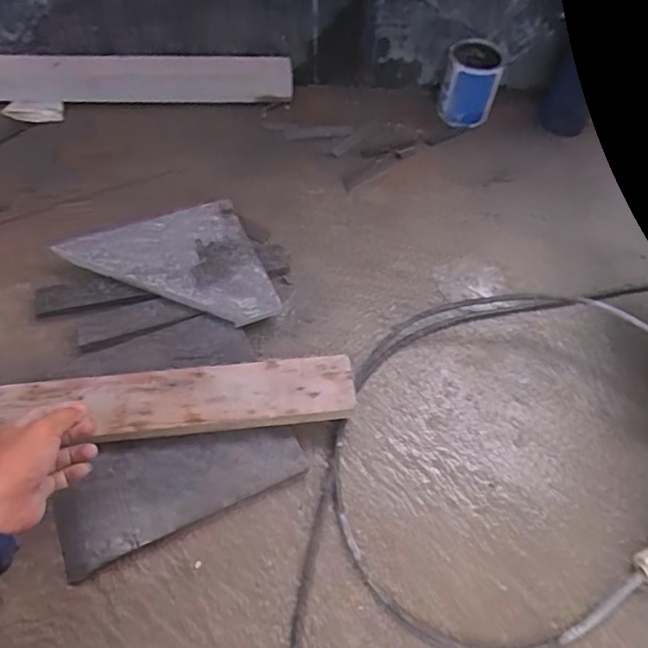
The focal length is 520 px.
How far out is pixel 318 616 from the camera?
1.784 feet

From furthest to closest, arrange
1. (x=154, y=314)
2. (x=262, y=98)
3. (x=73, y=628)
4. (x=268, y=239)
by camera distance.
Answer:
(x=262, y=98)
(x=268, y=239)
(x=154, y=314)
(x=73, y=628)

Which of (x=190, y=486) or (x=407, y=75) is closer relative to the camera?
(x=190, y=486)

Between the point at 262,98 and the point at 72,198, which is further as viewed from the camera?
the point at 262,98

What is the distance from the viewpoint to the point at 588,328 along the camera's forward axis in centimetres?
76.6

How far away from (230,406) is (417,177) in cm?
54.8

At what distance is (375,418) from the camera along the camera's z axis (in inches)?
26.65

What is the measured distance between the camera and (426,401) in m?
0.690

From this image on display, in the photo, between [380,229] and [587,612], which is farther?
[380,229]

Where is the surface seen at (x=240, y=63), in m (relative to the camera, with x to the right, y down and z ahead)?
(-0.161, -0.504, 1.002)

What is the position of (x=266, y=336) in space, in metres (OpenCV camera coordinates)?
(-0.081, 0.018, 0.730)

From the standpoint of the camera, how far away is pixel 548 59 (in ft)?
3.470

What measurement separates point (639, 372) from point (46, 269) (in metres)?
0.880

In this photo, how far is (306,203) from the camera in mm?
884

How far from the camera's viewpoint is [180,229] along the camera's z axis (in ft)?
2.598

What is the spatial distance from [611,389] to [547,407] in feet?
0.344

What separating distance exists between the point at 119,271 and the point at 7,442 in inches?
13.46

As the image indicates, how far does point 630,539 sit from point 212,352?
0.558m

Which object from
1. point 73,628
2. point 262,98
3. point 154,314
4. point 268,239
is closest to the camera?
point 73,628

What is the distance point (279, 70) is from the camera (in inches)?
39.52

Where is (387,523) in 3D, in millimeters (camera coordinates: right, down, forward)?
(74, 232, 602)

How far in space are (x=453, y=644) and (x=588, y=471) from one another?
0.272 m

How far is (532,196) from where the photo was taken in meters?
0.932
